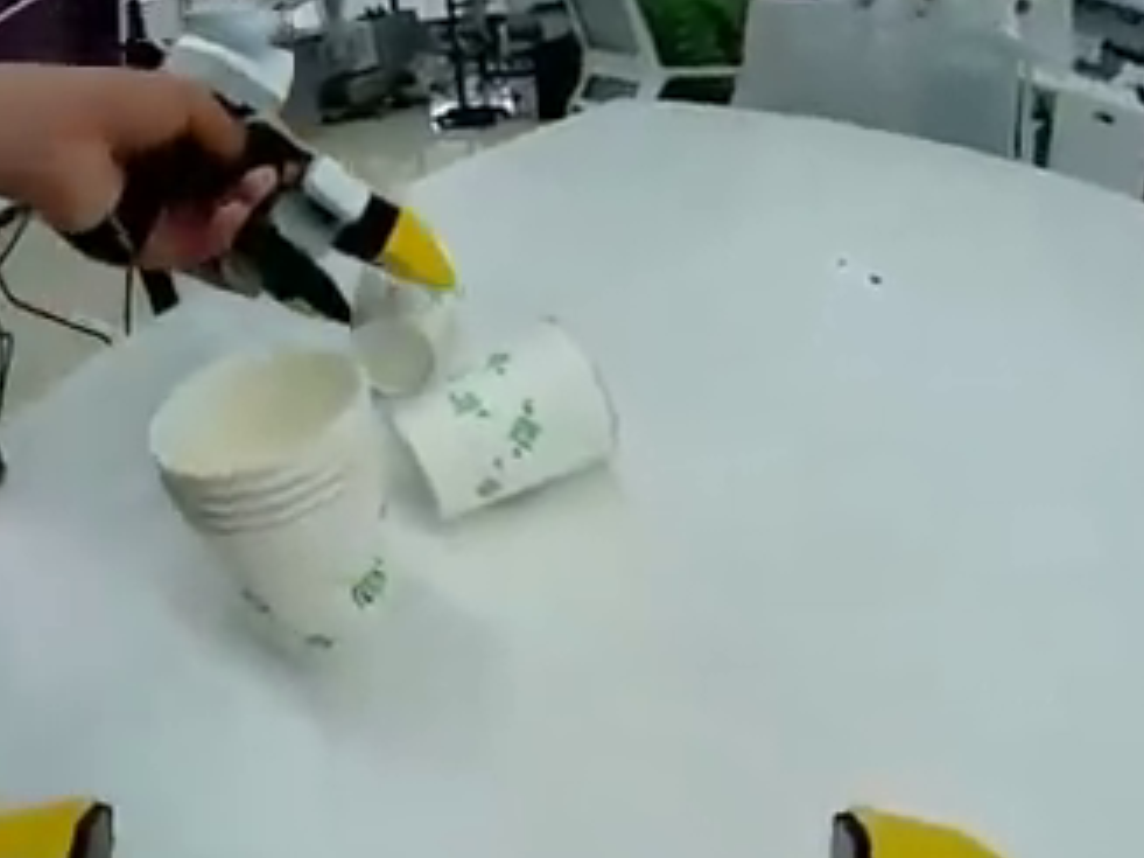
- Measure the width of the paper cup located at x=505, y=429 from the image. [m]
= 0.056
